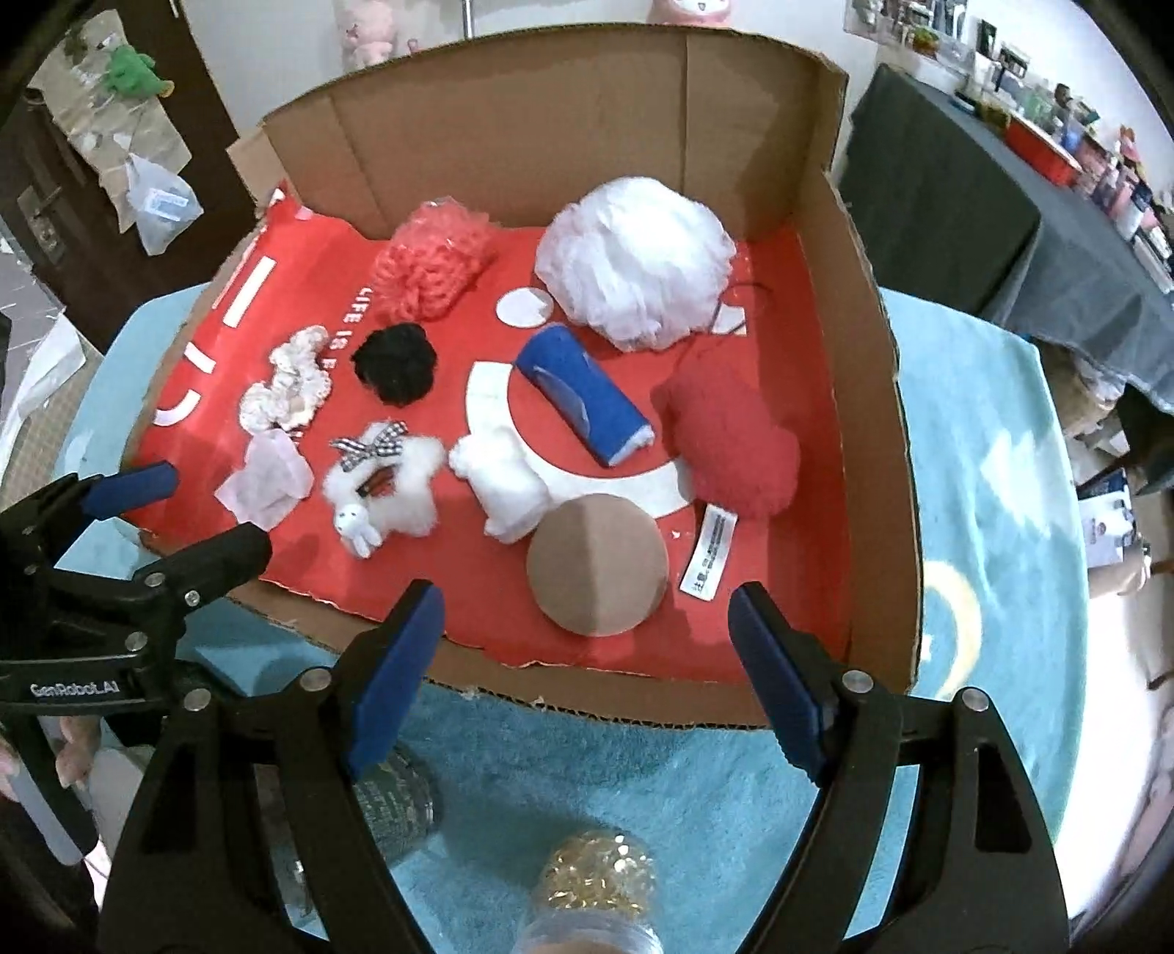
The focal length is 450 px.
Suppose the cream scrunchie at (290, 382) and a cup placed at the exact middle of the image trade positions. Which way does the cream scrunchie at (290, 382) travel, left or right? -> Right
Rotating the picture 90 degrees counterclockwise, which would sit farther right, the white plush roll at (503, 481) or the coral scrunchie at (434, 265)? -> The white plush roll
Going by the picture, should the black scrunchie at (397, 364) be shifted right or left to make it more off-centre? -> Left
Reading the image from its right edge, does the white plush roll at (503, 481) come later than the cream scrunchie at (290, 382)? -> No
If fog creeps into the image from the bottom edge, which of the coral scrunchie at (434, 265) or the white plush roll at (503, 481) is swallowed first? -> The white plush roll
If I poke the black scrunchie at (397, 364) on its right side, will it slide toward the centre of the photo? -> No
